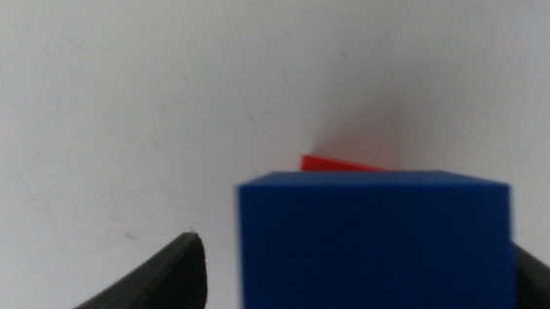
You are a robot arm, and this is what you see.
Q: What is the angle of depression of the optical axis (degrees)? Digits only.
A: 86
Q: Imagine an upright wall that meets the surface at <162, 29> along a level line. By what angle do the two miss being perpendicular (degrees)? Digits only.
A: 0
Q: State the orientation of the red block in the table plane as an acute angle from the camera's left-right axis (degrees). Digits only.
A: 0
